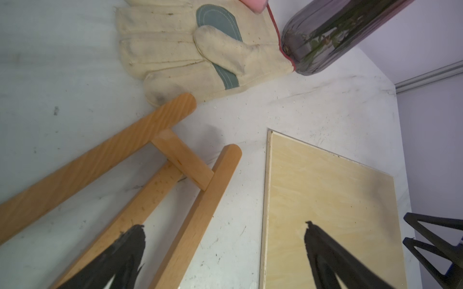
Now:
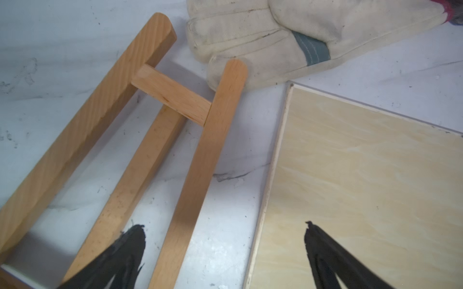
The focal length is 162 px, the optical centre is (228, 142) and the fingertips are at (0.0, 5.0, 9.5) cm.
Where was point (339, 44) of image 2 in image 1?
[243, 76]
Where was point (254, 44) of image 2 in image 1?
[185, 69]
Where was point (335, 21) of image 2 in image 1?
[239, 61]
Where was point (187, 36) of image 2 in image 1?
[120, 53]
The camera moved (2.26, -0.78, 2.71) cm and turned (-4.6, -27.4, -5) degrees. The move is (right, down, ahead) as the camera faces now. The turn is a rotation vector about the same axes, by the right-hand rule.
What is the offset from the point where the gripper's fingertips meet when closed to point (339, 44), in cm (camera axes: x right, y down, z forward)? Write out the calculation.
In image 1: (243, 76)
Lens distortion: small
With the camera's turn undone = (243, 76) rotated by (4.6, 27.4, 5) degrees = (343, 51)
Disparity in y = 51 − 44 = 7 px, too small to triangulate
Depth by eye ≈ 15.4 cm
Right of the camera ≈ 10.6 cm
Down from the camera ≈ -8.8 cm
Offset = (right, down, depth) − fingertips = (10.6, -8.8, 15.4) − (0.0, 5.0, 9.5) = (10.6, -13.8, 5.9) cm
Between the fingers? no
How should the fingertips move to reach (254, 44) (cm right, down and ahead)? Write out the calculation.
In image 1: (185, 69)
Lens distortion: small
With the camera's turn undone = (185, 69) rotated by (4.6, 27.4, 5) degrees = (271, 52)
Disparity in x = 271 − 254 = 17 px
Pixels from centre = 271 − 228 = 43 px
Depth = (focal length × move right − pixels from centre × move ahead) ÷ disparity = (162 × 2.26 − 43 × 2.71) ÷ 17 = (366.12 − 116.53) ÷ 17 = 249.59 ÷ 17 = 14.7 cm
Right of the camera ≈ 2.4 cm
Down from the camera ≈ -8.4 cm
Offset = (right, down, depth) − fingertips = (2.4, -8.4, 14.7) − (0.0, 5.0, 9.5) = (2.4, -13.4, 5.2) cm
Between the fingers? no
